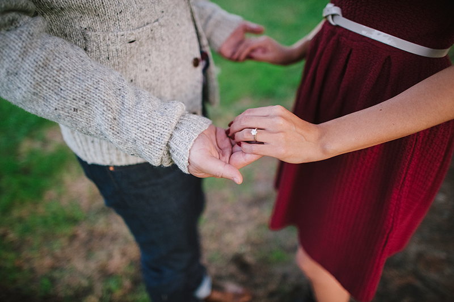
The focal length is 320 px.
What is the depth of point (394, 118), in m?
0.495
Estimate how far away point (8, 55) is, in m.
0.465
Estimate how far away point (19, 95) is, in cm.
47.8
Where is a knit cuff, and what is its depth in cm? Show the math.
Pixel: (186, 138)
Edges: (175, 163), (195, 115)
Size in the image = √((195 − 175)² + (163 − 115)²) = 52 px
True size ≈ 8.5 cm
Depth = focal length × true size / size in the image = 320 × 8.5 / 52 = 52.3 cm
